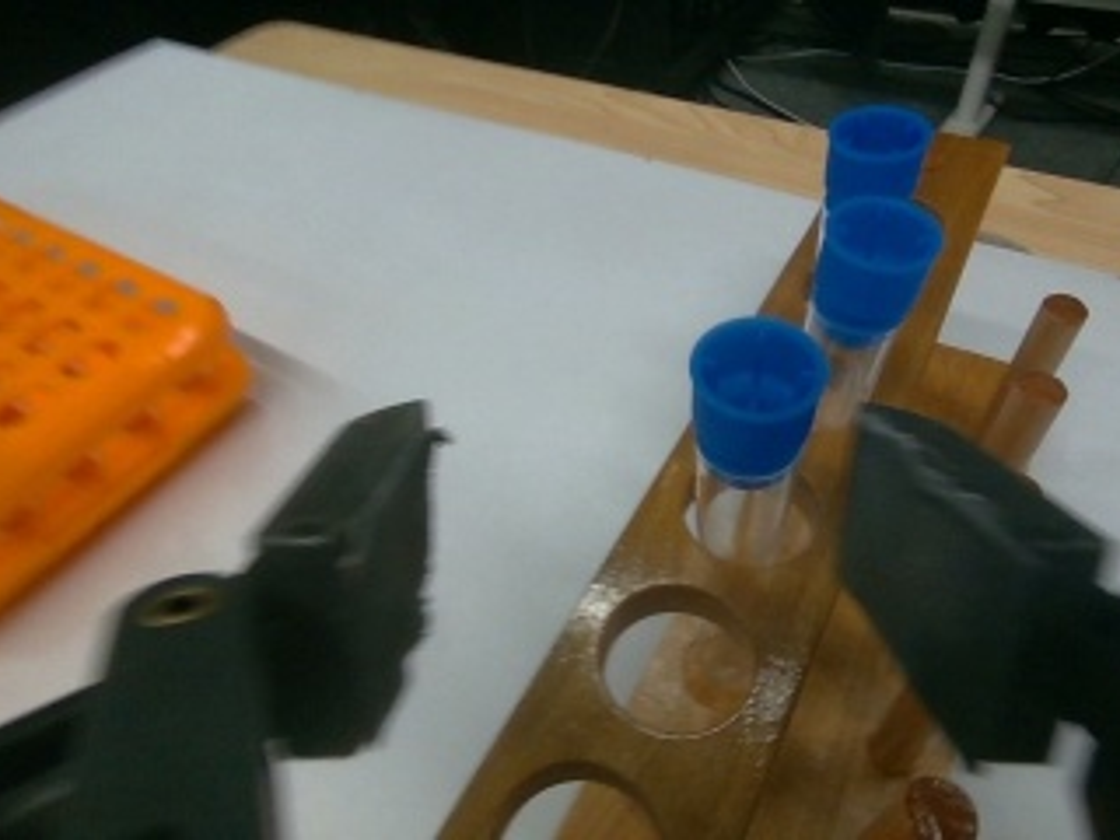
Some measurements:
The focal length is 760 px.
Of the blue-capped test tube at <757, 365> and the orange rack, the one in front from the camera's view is the blue-capped test tube.
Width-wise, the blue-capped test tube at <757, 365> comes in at 0.5 inches.
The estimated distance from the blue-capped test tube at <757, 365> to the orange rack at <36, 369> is 8.9 inches.
